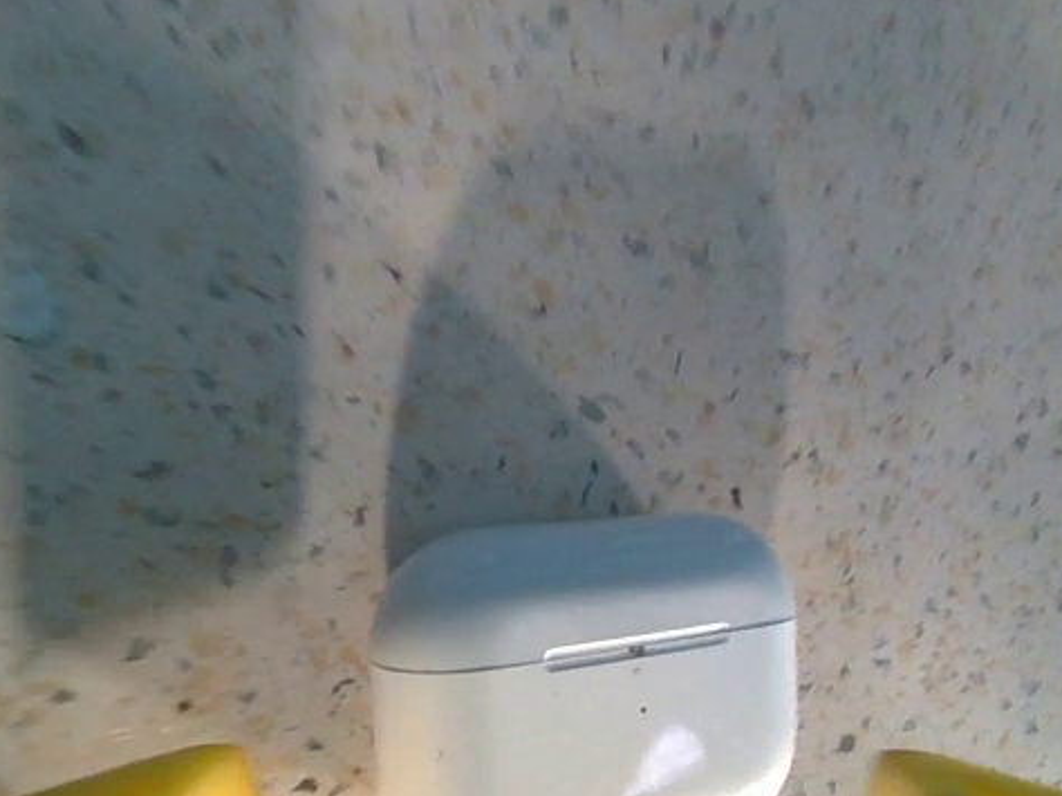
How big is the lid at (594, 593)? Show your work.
Real span ≈ 5.4 cm
Endpoints: (380, 609), (784, 579)
Span in the image = √((784 - 380)² + (609 - 579)²) = 405 px
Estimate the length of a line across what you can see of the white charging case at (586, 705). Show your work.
Real span ≈ 5.5 cm
Endpoints: (376, 721), (793, 690)
Span in the image = √((793 - 376)² + (721 - 690)²) = 418 px
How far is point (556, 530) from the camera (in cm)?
11.2
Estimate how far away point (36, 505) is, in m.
0.096
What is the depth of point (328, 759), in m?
0.110
